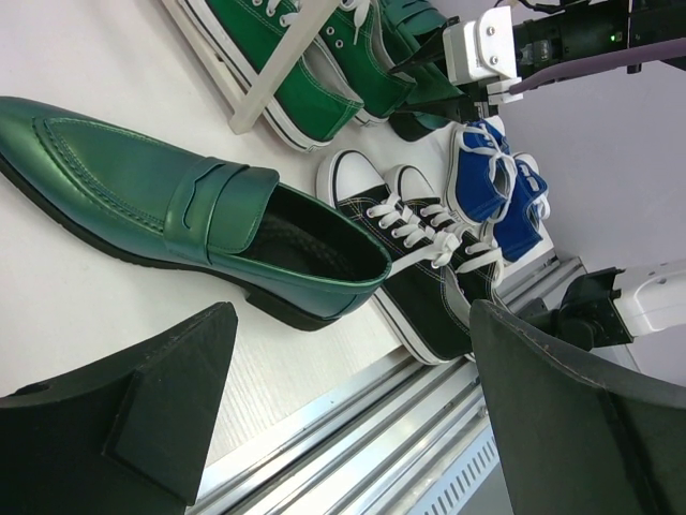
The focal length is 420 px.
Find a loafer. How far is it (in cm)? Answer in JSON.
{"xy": [161, 182], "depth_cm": 28.6}
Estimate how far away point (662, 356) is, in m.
0.72
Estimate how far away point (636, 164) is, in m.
0.68
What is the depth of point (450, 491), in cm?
41.4
